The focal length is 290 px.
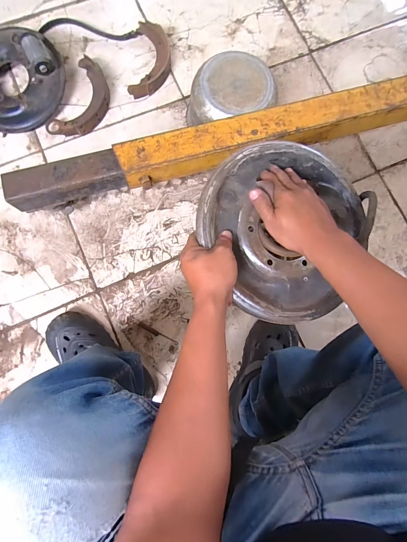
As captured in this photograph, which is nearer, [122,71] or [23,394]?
[23,394]

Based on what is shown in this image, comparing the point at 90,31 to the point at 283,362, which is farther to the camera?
the point at 90,31

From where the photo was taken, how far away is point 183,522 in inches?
9.01

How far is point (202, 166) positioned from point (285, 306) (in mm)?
355

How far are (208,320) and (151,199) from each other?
499 millimetres

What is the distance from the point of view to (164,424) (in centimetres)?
27.7

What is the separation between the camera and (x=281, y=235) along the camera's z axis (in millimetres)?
382

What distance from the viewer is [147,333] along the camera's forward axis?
0.689m

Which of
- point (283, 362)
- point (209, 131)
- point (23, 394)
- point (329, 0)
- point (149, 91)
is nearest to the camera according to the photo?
point (23, 394)

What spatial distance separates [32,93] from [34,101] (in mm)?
25

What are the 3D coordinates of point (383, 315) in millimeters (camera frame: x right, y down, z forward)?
(184, 46, 294)

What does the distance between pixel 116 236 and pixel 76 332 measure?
24.7cm

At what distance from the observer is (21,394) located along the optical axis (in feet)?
0.903

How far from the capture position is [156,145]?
584mm

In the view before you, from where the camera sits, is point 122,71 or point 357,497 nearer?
point 357,497

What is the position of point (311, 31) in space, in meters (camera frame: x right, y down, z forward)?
(0.309, -0.685, 0.821)

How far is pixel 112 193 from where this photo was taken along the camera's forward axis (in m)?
0.736

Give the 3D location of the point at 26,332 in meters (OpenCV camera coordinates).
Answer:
(-0.420, 0.145, 0.683)

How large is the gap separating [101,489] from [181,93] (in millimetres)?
858

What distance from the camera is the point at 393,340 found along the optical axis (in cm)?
28.6

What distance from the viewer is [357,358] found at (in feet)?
1.454

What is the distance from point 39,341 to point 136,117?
620 mm

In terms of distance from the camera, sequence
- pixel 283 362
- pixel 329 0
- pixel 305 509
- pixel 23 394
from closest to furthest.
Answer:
pixel 23 394 → pixel 305 509 → pixel 283 362 → pixel 329 0
